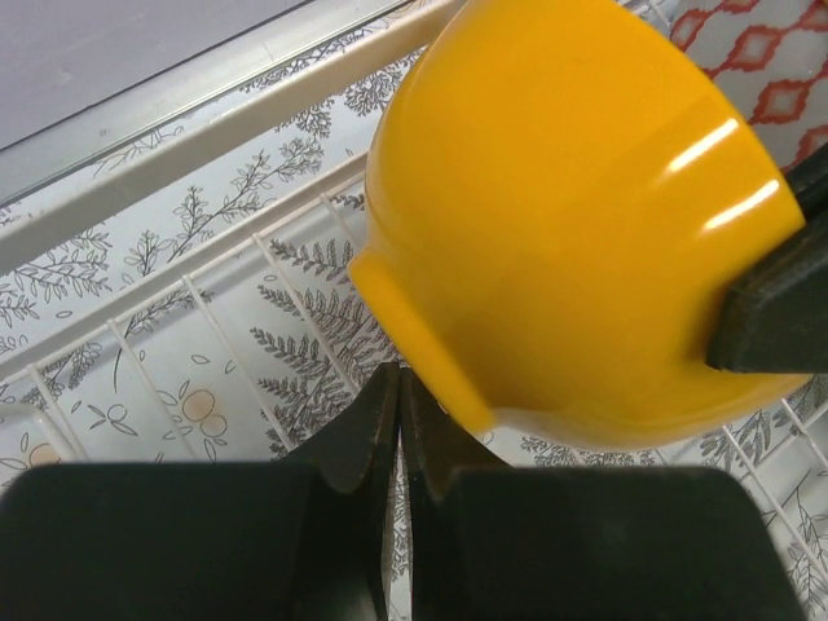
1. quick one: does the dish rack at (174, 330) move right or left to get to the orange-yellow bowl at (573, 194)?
Right.
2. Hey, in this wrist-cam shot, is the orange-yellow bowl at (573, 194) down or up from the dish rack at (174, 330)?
Up.
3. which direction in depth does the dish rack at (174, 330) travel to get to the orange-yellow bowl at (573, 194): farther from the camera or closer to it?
Closer.
